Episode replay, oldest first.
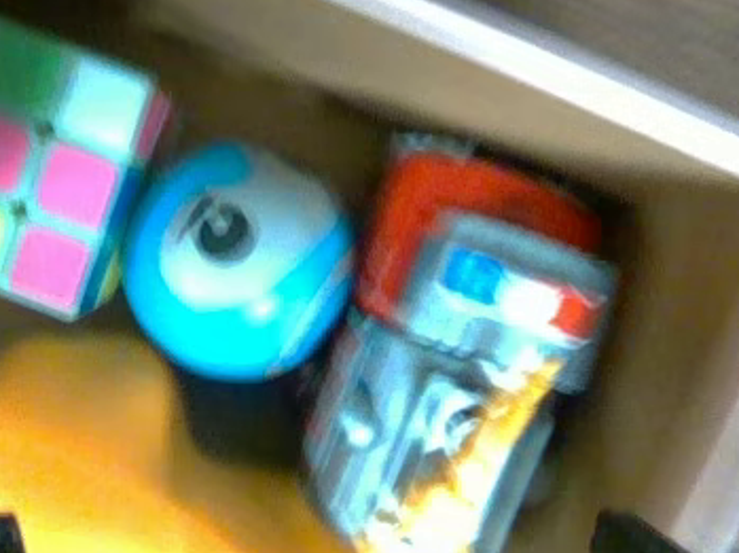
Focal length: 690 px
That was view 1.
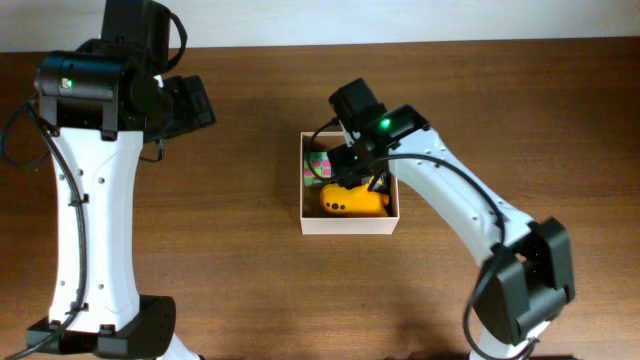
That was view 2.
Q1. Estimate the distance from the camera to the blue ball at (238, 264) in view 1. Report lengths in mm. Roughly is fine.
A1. 162 millimeters.

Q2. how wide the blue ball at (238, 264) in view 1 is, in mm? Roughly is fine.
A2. 56 millimeters.

